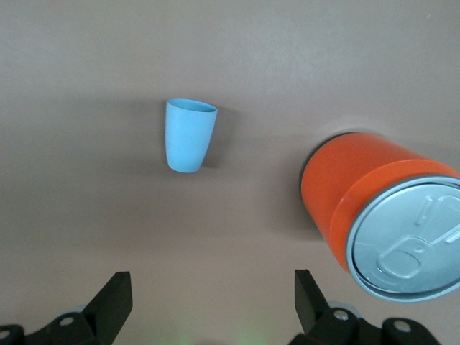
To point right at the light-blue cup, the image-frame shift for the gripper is up.
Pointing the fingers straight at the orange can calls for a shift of 17.6 cm to the right and 1.2 cm up.
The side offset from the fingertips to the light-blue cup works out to 4.7 cm to the left.
